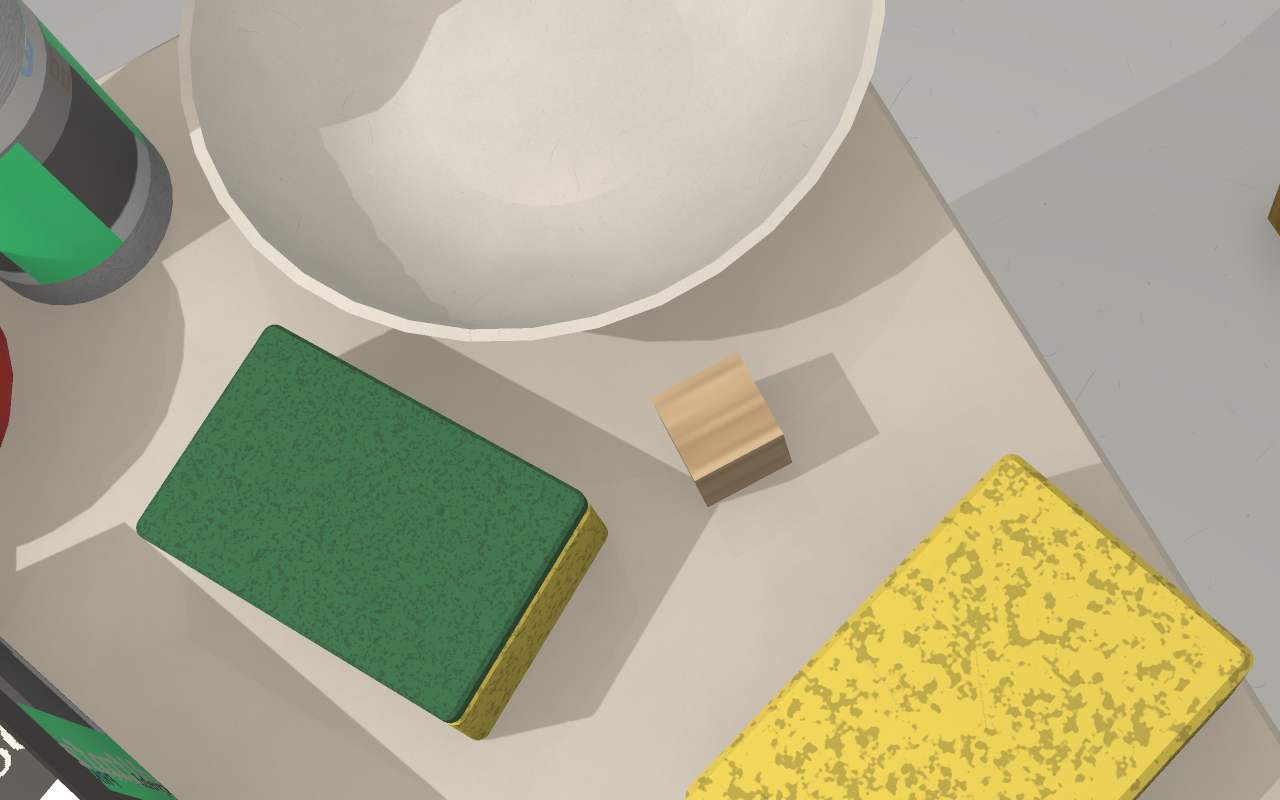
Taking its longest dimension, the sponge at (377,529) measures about 3.7 in.
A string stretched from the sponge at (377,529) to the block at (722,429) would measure 3.2 in.
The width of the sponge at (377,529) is 2.3 in.
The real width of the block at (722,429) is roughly 0.9 in.
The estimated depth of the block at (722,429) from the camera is 17.4 in.
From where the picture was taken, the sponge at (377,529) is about 17.2 in away.
